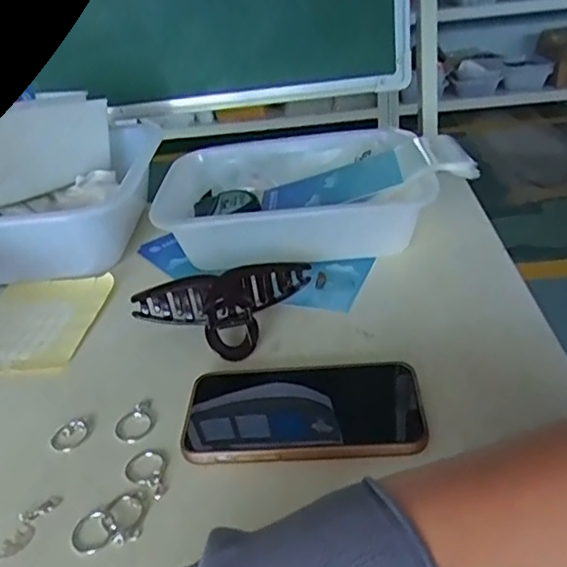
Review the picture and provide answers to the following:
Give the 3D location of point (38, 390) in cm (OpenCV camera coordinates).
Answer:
(-17.8, 7.8, 43.8)

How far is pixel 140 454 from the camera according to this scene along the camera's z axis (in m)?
0.37

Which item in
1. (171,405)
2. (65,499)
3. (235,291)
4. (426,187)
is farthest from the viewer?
(426,187)

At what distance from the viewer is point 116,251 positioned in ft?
1.89

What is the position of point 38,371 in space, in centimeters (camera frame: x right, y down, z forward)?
(-18.7, 6.7, 45.9)

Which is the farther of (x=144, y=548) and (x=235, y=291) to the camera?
(x=235, y=291)

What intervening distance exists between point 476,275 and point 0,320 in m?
0.42

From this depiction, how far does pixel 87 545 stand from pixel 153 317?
0.654 ft

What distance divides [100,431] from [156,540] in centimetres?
10.0

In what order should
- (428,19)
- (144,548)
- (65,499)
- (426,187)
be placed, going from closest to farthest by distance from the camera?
1. (144,548)
2. (65,499)
3. (426,187)
4. (428,19)

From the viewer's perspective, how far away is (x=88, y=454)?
38.1cm

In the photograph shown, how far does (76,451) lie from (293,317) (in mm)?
186

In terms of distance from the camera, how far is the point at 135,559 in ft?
1.02

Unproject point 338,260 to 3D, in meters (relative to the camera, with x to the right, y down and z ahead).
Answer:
(0.050, -0.021, 0.550)

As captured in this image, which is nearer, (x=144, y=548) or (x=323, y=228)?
(x=144, y=548)

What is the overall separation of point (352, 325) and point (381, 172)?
0.17 m

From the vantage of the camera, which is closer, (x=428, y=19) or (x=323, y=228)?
(x=323, y=228)

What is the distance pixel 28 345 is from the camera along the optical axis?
49.3 cm

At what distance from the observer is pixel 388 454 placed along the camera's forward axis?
0.35 metres

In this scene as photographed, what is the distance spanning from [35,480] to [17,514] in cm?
2.4

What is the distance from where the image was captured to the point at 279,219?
502 millimetres

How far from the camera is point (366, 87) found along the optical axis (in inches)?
33.30

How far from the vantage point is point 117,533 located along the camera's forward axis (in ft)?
1.07
